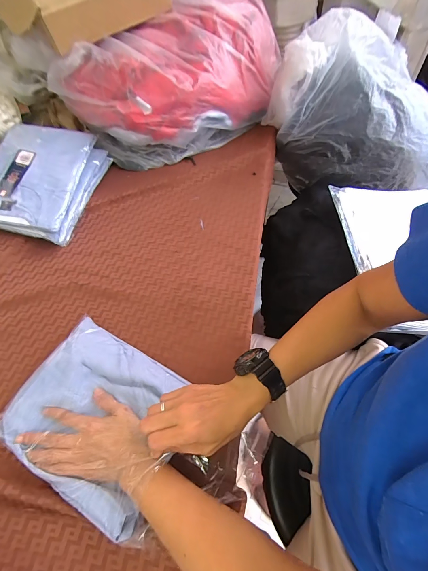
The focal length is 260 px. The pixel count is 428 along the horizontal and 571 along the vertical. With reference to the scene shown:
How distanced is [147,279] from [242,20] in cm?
62.8

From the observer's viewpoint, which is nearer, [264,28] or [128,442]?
[128,442]

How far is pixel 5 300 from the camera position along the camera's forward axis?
1.771 ft

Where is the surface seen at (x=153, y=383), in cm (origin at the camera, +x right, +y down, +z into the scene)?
(-9.4, 15.4, 40.6)

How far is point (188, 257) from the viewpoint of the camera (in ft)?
1.866

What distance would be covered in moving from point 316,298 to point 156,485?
391mm

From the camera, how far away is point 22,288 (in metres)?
0.554

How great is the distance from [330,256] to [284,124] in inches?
15.62

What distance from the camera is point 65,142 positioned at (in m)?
0.620

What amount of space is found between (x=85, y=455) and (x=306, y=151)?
2.608 ft

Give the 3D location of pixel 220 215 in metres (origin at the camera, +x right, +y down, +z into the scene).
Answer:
(0.016, -0.165, 0.623)

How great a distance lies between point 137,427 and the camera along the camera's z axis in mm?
356

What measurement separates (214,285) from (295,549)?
467 millimetres

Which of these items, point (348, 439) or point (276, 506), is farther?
point (276, 506)

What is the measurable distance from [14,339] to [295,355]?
19.59 inches

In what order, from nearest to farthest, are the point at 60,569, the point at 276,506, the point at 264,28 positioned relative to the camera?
the point at 60,569 < the point at 276,506 < the point at 264,28

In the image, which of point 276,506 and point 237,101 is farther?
point 237,101

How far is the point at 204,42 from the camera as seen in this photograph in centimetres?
56.8

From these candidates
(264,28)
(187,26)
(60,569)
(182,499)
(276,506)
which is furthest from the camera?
(264,28)

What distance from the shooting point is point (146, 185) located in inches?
26.74

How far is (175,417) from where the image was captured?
11.80 inches

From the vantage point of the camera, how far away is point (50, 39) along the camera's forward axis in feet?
1.729

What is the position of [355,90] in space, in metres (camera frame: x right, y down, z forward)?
(0.319, -0.437, 0.587)
